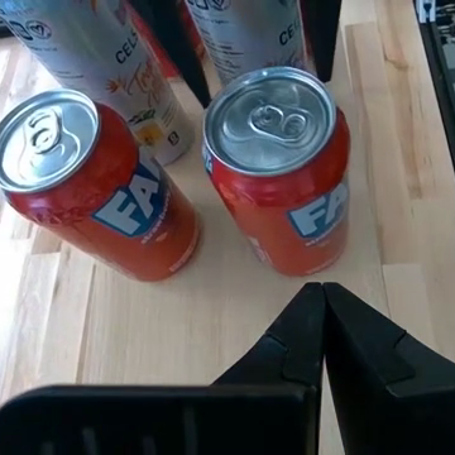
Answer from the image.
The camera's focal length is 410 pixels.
How long do you think the red can near 84,183 is? Report lengths in inches. Leave out the unit.
4.8
Which of the two, the red can near 84,183 or the slim can near 77,33, is further from the camera?
slim can
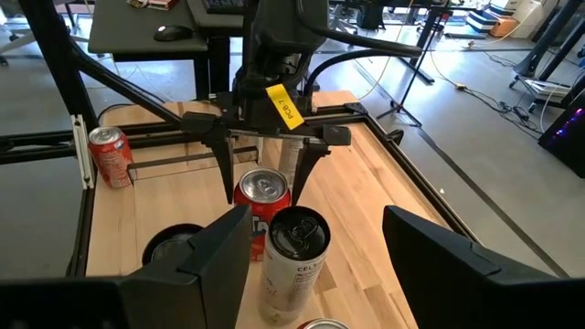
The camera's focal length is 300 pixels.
Which of the two, the red can near 111,151 or the slim can near 299,233, is further from the camera?
red can
